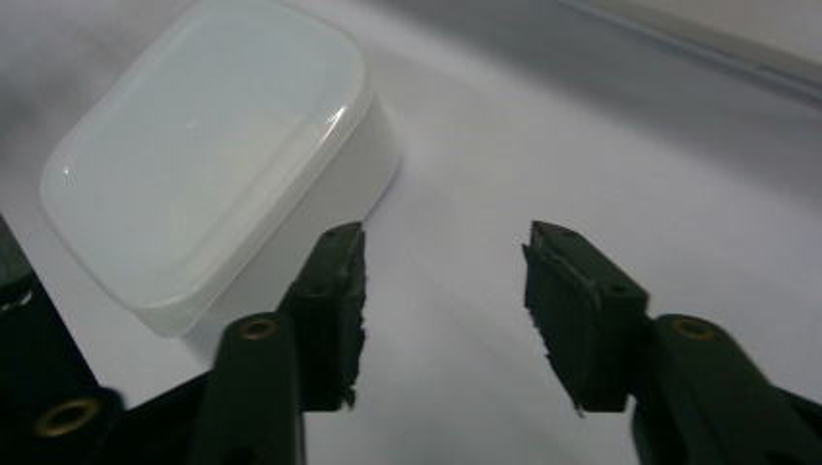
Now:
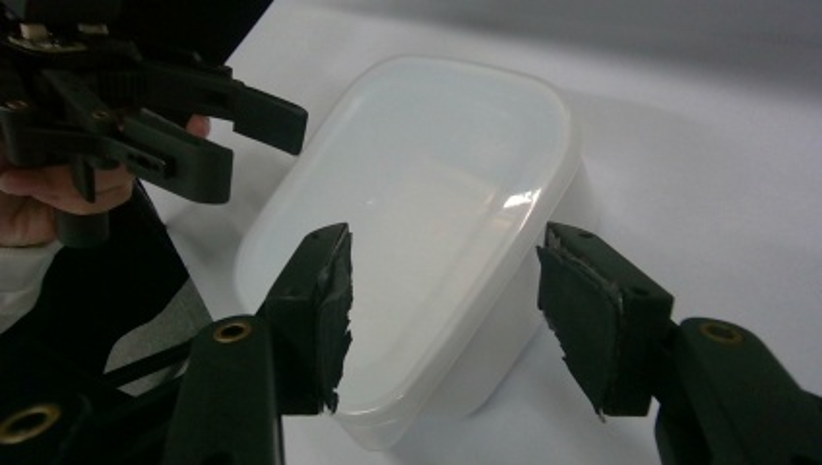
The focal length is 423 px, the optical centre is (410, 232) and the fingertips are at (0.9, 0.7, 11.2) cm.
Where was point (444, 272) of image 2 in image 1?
[246, 185]
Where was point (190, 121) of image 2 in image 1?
out of view
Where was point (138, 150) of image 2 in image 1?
out of view
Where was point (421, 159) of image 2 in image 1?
[241, 89]
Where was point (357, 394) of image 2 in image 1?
[155, 286]
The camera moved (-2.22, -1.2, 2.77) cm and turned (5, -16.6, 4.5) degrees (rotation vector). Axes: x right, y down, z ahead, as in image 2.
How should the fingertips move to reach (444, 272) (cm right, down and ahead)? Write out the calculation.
Match in image 1: (246, 185)
Lens distortion: small
With the camera's turn undone = (246, 185) rotated by (-5, 16.6, -4.5) degrees = (375, 232)
Disparity in x = 375 − 444 = -69 px
Pixels from centre = 375 − 410 = -35 px
Depth = (focal length × move right − pixels from centre × move ahead) / disparity = (423 × (-2.22) − (-35) × 2.77) / (-69) = (-939.06 − (-96.95)) / (-69) = -842.11 / (-69) = 12.2 cm
Right of the camera = (x − centre x) × depth / focal length = (444 − 410) × 12.2 / 423 = 1.0 cm
Down from the camera = (y − centre y) × depth / focal length = (272 − 232) × 12.2 / 423 = 1.2 cm
Offset = (right, down, depth) − fingertips = (1.0, 1.2, 12.2) − (0.9, 0.7, 11.2) = (0.1, 0.5, 1.0) cm
Would the fingertips close on that exact spot? maybe
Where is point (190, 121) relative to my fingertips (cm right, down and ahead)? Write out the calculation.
Match in image 1: out of view, so can't triangulate
Estimated depth ≈ 21.7 cm
Right of the camera = (x − centre x) × depth / focal length = (190 − 410) × 21.7 / 423 = -11.3 cm
Down from the camera = (y − centre y) × depth / focal length = (121 − 232) × 21.7 / 423 = -5.7 cm
Offset = (right, down, depth) − fingertips = (-11.3, -5.7, 21.7) − (0.9, 0.7, 11.2) = (-12.2, -6.4, 10.5) cm
Would the fingertips close on that exact spot? no
